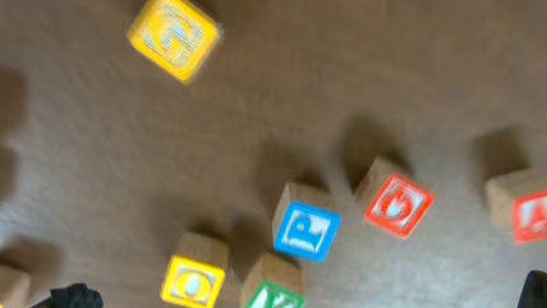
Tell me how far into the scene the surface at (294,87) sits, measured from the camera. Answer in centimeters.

23.6 centimeters

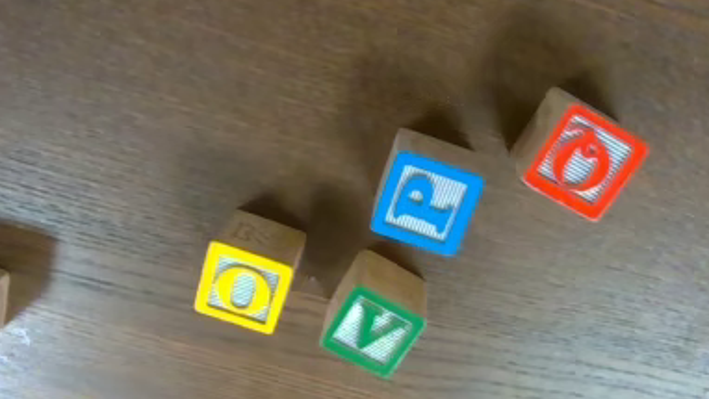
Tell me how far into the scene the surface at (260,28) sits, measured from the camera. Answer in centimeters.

21.6 centimeters

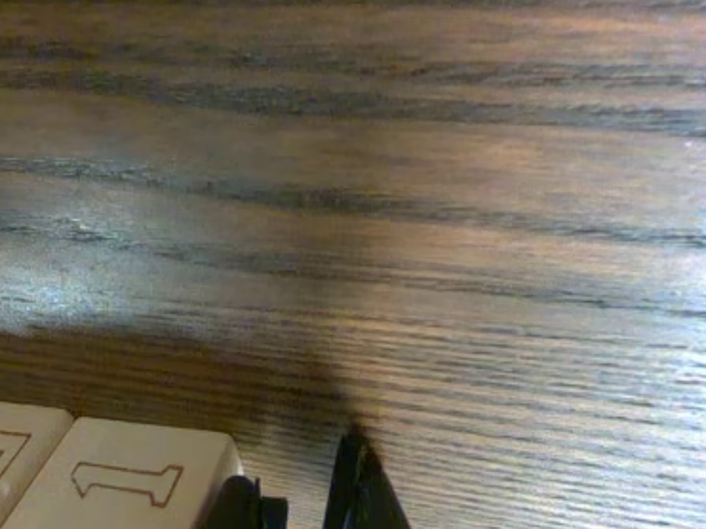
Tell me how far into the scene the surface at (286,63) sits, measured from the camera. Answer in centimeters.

6.4 centimeters

